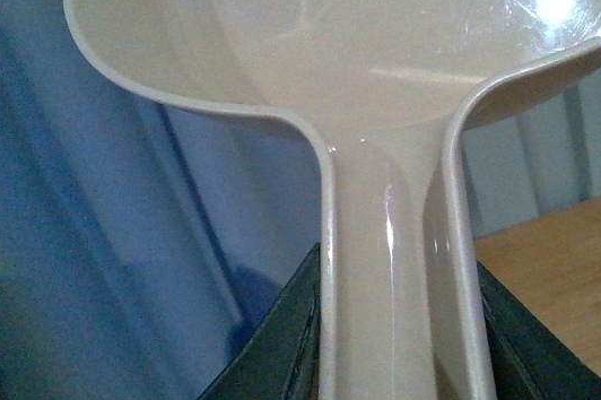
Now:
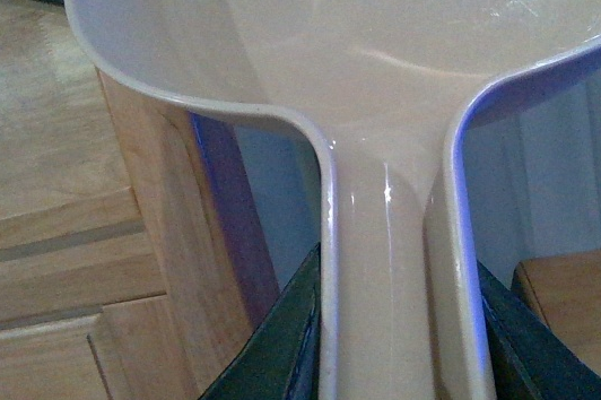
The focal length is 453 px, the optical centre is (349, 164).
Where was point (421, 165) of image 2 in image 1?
moved
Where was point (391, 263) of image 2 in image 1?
moved
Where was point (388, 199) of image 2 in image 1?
moved
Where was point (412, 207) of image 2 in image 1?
moved
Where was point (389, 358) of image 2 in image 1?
moved
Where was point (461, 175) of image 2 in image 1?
moved
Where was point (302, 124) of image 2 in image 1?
moved
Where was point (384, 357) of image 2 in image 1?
moved
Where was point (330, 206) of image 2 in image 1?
moved
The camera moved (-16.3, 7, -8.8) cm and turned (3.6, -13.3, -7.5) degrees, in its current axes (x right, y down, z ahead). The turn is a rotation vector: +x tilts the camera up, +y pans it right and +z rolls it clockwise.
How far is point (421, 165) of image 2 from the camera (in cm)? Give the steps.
Match in image 1: it moved, so can't triangulate
Estimated depth ~ 9.9 cm
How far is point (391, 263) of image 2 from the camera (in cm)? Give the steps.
Match in image 1: it moved, so can't triangulate
Estimated depth ~ 8.9 cm
